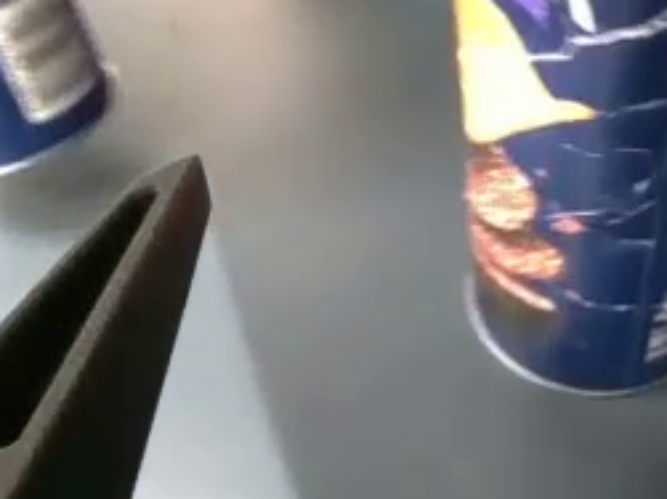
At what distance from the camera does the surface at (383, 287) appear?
0.269m.
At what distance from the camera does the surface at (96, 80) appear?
0.280m.
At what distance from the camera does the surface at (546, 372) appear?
0.223m.
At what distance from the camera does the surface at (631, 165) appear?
0.154m.
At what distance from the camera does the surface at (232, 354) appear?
0.263m.
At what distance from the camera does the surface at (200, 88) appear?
0.335m.
